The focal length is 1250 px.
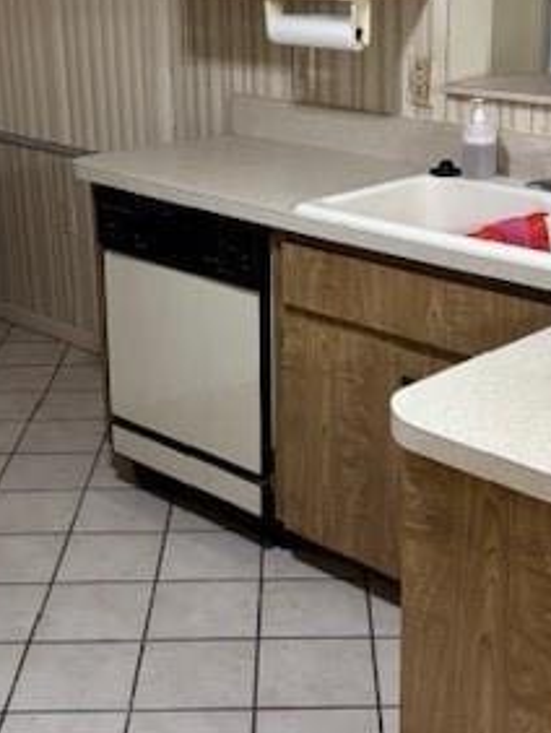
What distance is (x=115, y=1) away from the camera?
3866 mm

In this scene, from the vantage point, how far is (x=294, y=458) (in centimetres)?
289

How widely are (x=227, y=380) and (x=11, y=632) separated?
75 centimetres

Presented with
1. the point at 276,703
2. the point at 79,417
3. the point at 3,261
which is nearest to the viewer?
the point at 276,703

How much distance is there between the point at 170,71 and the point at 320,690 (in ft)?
6.58

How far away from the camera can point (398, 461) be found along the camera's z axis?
2646mm

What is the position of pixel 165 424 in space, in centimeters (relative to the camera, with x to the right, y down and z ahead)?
(-28, 15, 322)

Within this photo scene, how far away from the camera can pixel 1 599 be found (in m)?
2.93

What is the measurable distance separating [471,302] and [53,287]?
8.06ft

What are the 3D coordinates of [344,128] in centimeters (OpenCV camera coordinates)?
(18, -62, 324)

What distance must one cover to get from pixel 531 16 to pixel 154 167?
105 cm

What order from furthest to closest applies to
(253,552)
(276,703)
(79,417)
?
1. (79,417)
2. (253,552)
3. (276,703)

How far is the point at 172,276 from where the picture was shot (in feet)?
9.94

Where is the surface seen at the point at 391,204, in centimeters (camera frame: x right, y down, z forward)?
(26, -37, 282)

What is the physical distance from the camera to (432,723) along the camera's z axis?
1771 mm

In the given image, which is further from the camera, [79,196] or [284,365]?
[79,196]

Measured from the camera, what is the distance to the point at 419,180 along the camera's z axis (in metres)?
2.88

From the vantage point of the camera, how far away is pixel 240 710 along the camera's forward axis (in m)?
2.50

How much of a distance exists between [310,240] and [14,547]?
1135 millimetres

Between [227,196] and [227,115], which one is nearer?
[227,196]

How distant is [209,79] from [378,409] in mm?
1409

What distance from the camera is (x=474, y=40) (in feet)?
9.99
